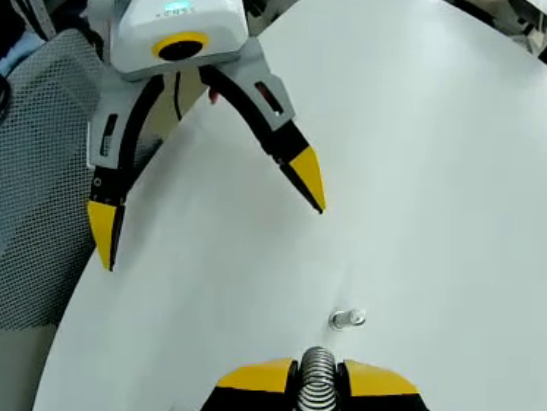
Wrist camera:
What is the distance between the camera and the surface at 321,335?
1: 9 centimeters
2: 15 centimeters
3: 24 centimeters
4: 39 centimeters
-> 3
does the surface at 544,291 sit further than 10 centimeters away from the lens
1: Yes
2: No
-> 1
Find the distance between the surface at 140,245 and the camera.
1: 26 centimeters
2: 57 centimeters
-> 1
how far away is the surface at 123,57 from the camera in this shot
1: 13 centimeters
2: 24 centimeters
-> 1
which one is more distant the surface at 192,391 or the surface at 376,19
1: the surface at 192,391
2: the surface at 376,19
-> 2
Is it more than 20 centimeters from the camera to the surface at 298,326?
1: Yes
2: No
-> 1
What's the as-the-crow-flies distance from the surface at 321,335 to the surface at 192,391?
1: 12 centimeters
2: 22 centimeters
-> 1
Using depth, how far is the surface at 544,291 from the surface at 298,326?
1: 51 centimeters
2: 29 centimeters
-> 2
